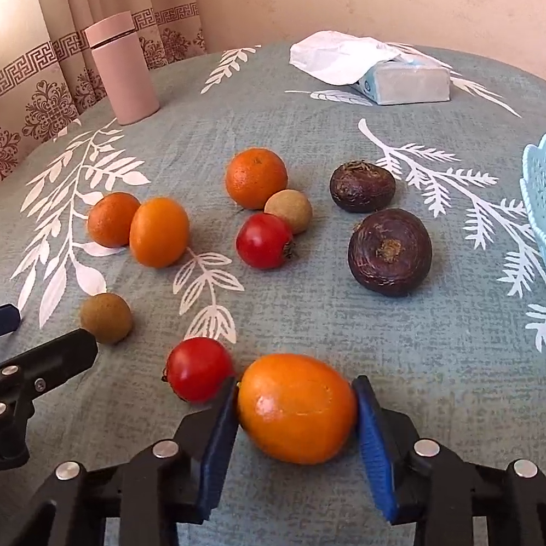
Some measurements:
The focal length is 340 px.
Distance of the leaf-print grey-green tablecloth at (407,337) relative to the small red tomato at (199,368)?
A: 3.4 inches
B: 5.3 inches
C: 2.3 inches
A
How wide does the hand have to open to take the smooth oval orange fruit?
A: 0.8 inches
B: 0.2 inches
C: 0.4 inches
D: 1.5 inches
D
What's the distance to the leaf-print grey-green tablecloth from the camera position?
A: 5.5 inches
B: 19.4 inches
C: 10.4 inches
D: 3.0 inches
A
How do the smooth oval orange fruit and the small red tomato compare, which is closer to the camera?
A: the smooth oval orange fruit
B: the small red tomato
A
